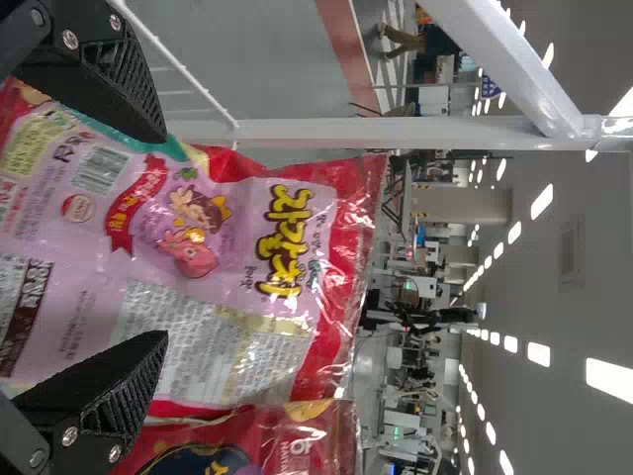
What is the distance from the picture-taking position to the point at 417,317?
13.337ft

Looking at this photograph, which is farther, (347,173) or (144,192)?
(347,173)

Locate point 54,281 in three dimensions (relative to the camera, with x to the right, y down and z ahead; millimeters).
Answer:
(-125, 22, 182)

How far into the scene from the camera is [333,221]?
8.74 inches

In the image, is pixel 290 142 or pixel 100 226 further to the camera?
pixel 290 142

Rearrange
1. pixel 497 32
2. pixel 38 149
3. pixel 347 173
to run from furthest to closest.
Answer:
pixel 347 173
pixel 38 149
pixel 497 32

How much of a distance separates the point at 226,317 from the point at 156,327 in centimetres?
3.4

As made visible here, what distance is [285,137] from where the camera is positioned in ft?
0.867

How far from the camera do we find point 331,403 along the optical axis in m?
0.200

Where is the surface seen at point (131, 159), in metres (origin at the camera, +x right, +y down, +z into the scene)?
(-0.099, -0.039, 0.201)

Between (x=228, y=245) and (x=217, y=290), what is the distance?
25 millimetres

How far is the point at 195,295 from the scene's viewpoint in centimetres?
19.8

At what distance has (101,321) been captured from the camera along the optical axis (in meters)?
0.187

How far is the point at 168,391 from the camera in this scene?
0.654 feet

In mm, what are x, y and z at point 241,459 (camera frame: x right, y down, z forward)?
(-37, 106, 183)

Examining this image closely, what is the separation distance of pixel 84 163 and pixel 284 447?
0.171m

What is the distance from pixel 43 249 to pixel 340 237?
5.77 inches

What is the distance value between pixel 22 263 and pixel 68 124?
2.94 inches

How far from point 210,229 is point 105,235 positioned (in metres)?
0.051

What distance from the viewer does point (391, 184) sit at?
15.724ft

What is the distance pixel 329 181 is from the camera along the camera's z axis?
232 millimetres

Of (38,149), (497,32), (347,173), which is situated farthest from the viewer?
(347,173)

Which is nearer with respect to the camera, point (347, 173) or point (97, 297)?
point (97, 297)
